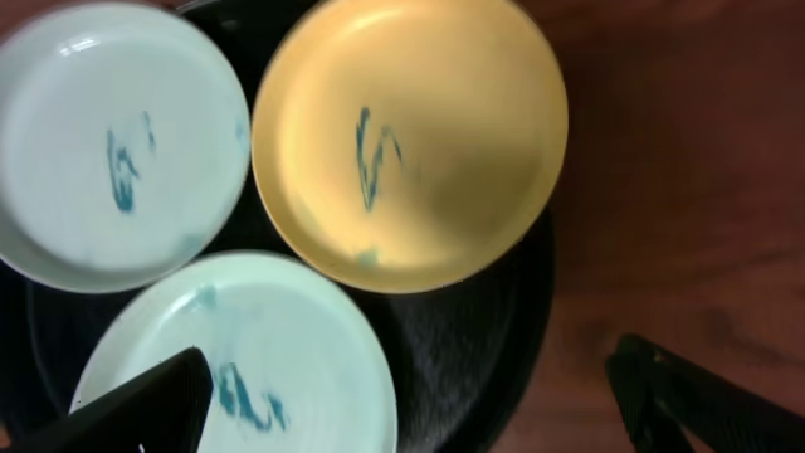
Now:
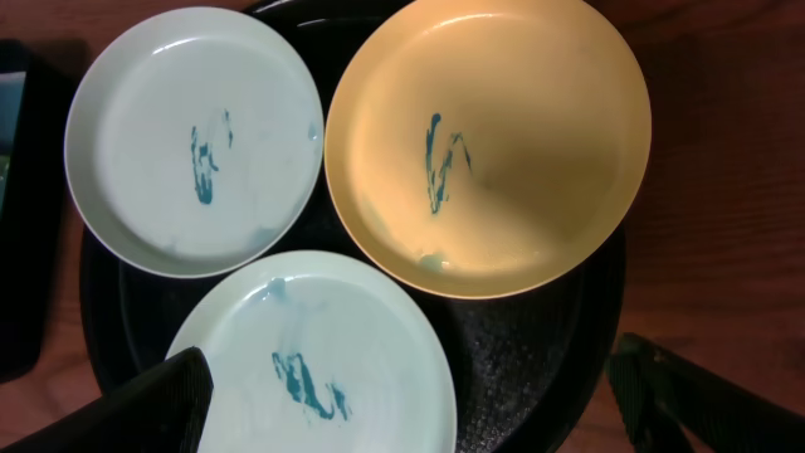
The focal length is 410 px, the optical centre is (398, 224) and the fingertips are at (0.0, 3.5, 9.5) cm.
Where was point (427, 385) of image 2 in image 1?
[367, 387]
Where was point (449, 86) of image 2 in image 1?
[376, 81]
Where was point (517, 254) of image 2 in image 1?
[449, 246]
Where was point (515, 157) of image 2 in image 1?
[443, 150]
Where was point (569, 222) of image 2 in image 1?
[496, 212]
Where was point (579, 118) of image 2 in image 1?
[502, 111]
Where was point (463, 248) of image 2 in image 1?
[398, 243]
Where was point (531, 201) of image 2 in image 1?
[461, 193]
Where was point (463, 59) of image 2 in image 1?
[388, 54]
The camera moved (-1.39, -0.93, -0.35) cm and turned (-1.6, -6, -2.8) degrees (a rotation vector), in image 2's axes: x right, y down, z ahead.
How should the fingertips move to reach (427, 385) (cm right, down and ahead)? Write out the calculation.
In image 1: (367, 387)
Lens distortion: small
Corrected for the turn = (367, 387) rotated by (1.6, 6, 2.8) degrees = (403, 373)
Disparity in x = 403 − 427 = -24 px
Pixels from centre = 403 − 398 = 5 px
Depth = (focal length × move right − pixels from centre × move ahead) / disparity = (410 × (-1.39) − 5 × (-0.35)) / (-24) = (-569.9 − (-1.75)) / (-24) = -568.15 / (-24) = 23.7 cm
Right of the camera = (x − centre x) × depth / focal length = (427 − 398) × 23.7 / 410 = 1.7 cm
Down from the camera = (y − centre y) × depth / focal length = (385 − 224) × 23.7 / 410 = 9.3 cm
Offset = (right, down, depth) − fingertips = (1.7, 9.3, 23.7) − (0.0, 3.5, 9.5) = (1.7, 5.8, 14.2) cm
If I closed now, would that point be between the fingertips? no
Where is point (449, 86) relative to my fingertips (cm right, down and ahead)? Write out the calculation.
In image 1: (376, 81)
Lens distortion: small
Corrected for the turn = (376, 81) rotated by (1.6, 6, 2.8) degrees = (426, 68)
Disparity in x = 426 − 449 = -23 px
Pixels from centre = 426 − 398 = 28 px
Depth = (focal length × move right − pixels from centre × move ahead) / disparity = (410 × (-1.39) − 28 × (-0.35)) / (-23) = (-569.9 − (-9.8)) / (-23) = -560.1 / (-23) = 24.4 cm
Right of the camera = (x − centre x) × depth / focal length = (449 − 398) × 24.4 / 410 = 3.0 cm
Down from the camera = (y − centre y) × depth / focal length = (86 − 224) × 24.4 / 410 = -8.2 cm
Offset = (right, down, depth) − fingertips = (3.0, -8.2, 24.4) − (0.0, 3.5, 9.5) = (3.0, -11.7, 14.9) cm
If I closed now, would that point be between the fingertips? no
